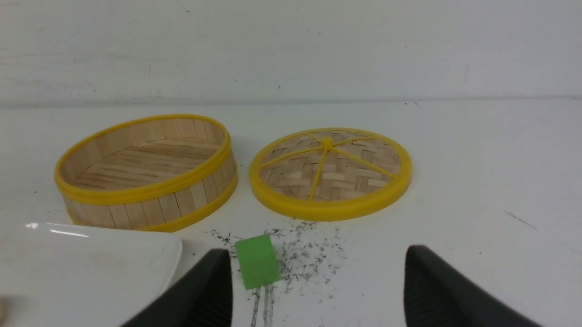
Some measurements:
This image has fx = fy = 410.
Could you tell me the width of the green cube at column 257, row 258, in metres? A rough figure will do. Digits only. 0.03
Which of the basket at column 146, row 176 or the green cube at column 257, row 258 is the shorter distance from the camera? green cube
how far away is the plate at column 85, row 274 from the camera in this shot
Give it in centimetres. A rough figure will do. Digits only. 43
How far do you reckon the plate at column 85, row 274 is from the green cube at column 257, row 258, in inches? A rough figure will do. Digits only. 7
